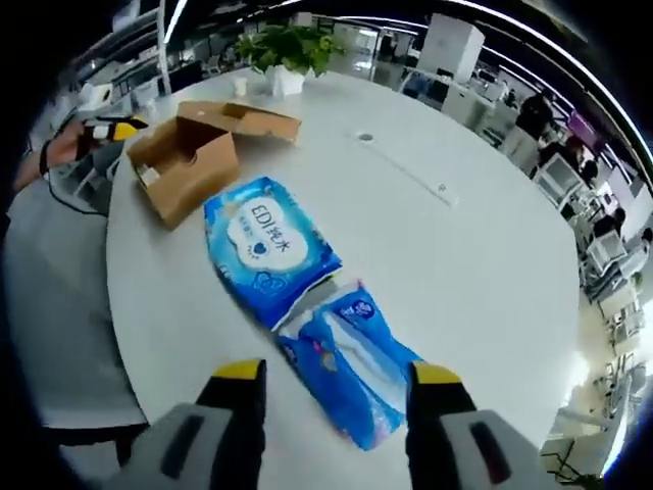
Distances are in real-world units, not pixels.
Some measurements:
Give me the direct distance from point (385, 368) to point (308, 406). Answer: The distance is about 9.2 centimetres.
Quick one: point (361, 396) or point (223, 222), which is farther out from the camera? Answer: That's point (223, 222).
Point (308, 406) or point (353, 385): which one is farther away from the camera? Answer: It's point (308, 406).
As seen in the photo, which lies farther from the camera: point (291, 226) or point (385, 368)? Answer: Point (291, 226) is the more distant one.
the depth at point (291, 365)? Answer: 19.6 centimetres, roughly.
